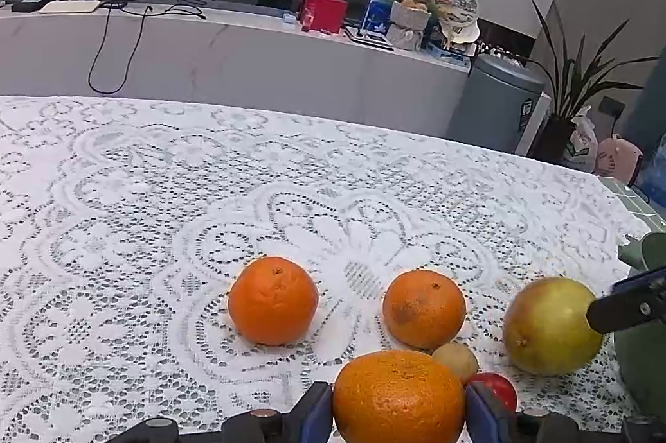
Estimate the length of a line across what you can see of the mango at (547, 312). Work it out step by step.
Physical size ≈ 5.6 cm
Edge pixels: (540, 278), (561, 375)
Apparent size = √((561 - 540)² + (375 - 278)²) = 99 px
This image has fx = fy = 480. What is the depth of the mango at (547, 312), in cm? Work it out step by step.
Depth = focal length × physical size / apparent size = 480 × 5.6 / 99 = 27.2 cm
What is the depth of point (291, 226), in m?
0.340
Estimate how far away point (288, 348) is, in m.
0.250
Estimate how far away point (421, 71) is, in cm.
155.0
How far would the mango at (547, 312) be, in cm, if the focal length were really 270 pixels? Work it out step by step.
Depth = focal length × physical size / apparent size = 270 × 5.6 / 99 = 15.3 cm
